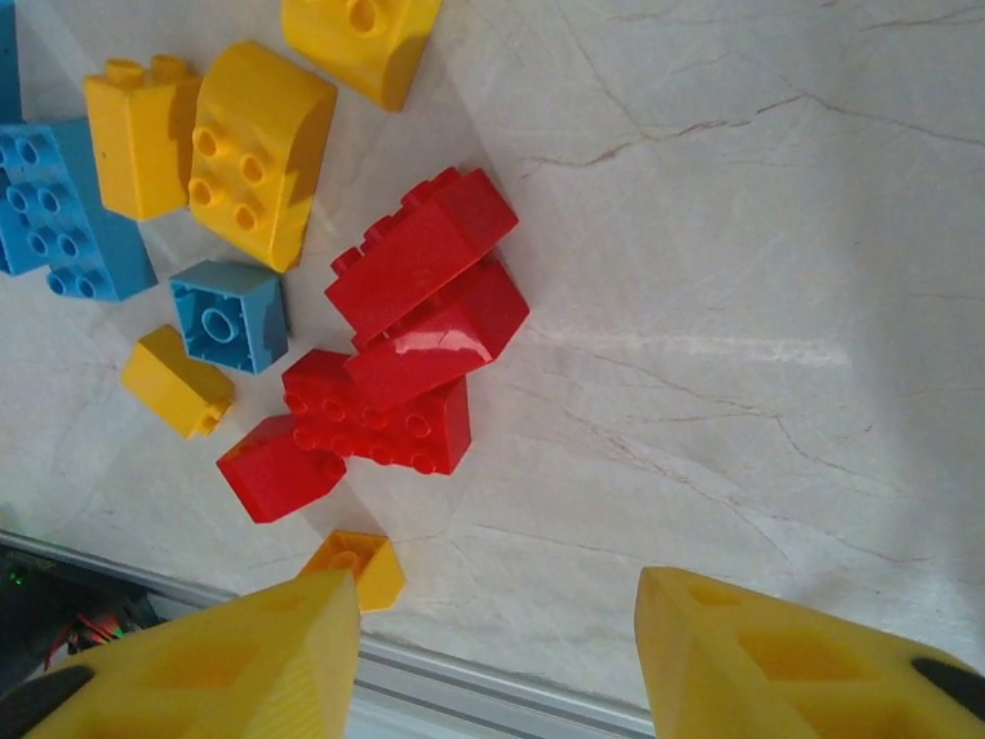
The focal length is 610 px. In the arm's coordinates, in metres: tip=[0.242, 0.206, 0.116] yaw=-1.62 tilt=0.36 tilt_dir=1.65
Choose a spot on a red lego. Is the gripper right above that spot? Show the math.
Red lego: pixel (274, 478)
Spot straight below the gripper: (615, 326)
Error right in the picture ≈ -0.123 m
Error up in the picture ≈ -0.073 m
Picture right, in the arm's axes = (cos(yaw), sin(yaw)) = (cos(-1.62), sin(-1.62)) = (-0.049, -0.999)
Picture up, in the arm's axes = (-sin(yaw), cos(yaw)) = (0.999, -0.049)
Move = error right · picture right + error up · picture up = -0.123 · (-0.049, -0.999) + (-0.073) · (0.999, -0.049) = (-0.067, 0.126) m
Target = tip + move = (0.242, 0.206) + (-0.067, 0.126) = (0.175, 0.332) m
Distance to move = √((-0.067)² + 0.126²) = 0.143 m
Lined up (within 0.02 m)? 0.143 ≥ 0.02, so no
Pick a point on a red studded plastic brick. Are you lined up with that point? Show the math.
Red studded plastic brick: pixel (422, 434)
Spot straight below the gripper: (615, 326)
Error right in the picture ≈ -0.055 m
Error up in the picture ≈ -0.037 m
Picture right, in the arm's axes = (cos(yaw), sin(yaw)) = (cos(-1.62), sin(-1.62)) = (-0.049, -0.999)
Picture up, in the arm's axes = (-sin(yaw), cos(yaw)) = (0.999, -0.049)
Move = error right · picture right + error up · picture up = -0.055 · (-0.049, -0.999) + (-0.037) · (0.999, -0.049) = (-0.034, 0.057) m
Target = tip + move = (0.242, 0.206) + (-0.034, 0.057) = (0.208, 0.263) m
Distance to move = √((-0.034)² + 0.057²) = 0.066 m
Lined up (within 0.02 m)? 0.066 ≥ 0.02, so no
